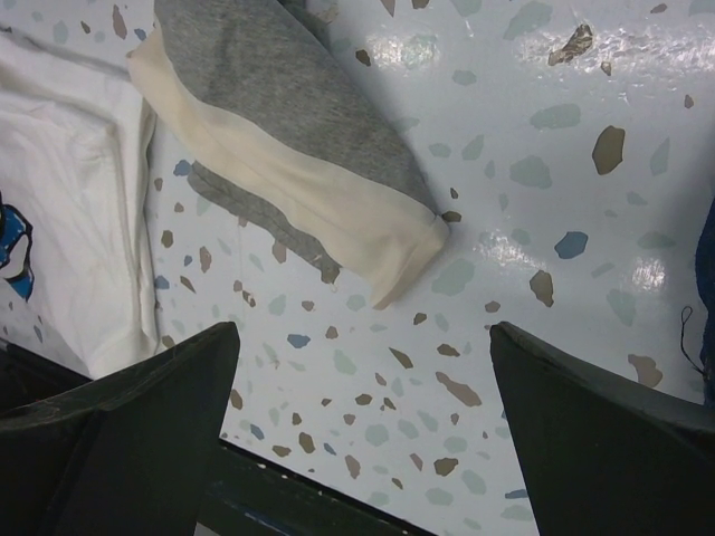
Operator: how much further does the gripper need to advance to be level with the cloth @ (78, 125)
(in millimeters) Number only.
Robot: 209
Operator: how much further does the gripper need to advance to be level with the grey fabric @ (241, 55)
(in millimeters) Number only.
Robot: 129
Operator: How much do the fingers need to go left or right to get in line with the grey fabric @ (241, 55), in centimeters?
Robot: left by 5.7
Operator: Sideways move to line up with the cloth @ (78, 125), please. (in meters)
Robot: left by 0.213
